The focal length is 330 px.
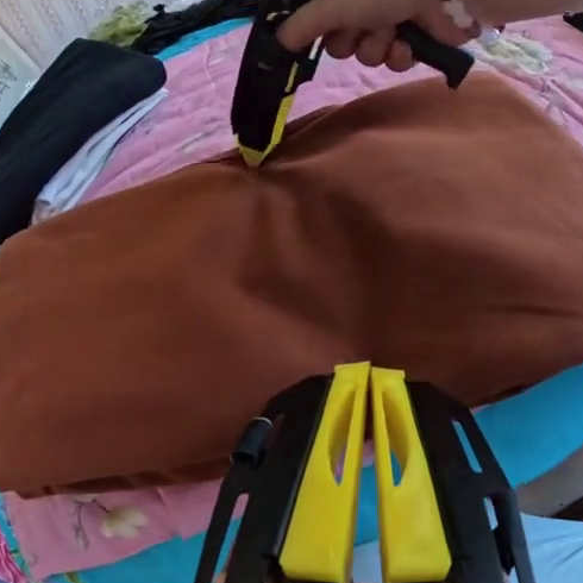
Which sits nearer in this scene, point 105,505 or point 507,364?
point 507,364

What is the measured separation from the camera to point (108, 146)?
482 millimetres

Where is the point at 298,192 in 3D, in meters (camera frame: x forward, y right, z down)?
(0.246, 0.003, -0.073)

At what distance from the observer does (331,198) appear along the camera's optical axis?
23.3 cm

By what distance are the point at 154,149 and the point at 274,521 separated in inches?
19.62

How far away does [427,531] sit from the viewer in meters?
0.054

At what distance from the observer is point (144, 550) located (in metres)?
0.228

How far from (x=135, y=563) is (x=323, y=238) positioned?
1.085 ft

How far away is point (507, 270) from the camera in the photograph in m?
0.174

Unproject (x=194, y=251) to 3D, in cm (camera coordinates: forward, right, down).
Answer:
(23.8, -6.9, -2.9)

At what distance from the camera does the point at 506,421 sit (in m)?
0.213

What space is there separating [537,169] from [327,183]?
0.165 m

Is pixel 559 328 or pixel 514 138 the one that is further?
pixel 514 138

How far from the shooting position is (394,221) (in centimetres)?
20.9

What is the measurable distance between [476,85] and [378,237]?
0.229 metres

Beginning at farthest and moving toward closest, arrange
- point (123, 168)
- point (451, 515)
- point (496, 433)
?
1. point (123, 168)
2. point (496, 433)
3. point (451, 515)

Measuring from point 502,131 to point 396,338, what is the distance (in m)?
0.216

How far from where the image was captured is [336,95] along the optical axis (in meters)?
0.404

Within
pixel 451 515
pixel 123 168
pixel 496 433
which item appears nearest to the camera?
pixel 451 515

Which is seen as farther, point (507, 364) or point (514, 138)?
point (514, 138)

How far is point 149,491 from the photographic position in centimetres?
22.3

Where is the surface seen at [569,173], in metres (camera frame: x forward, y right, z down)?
(0.204, 0.213, -0.111)

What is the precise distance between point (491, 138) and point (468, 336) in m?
0.184
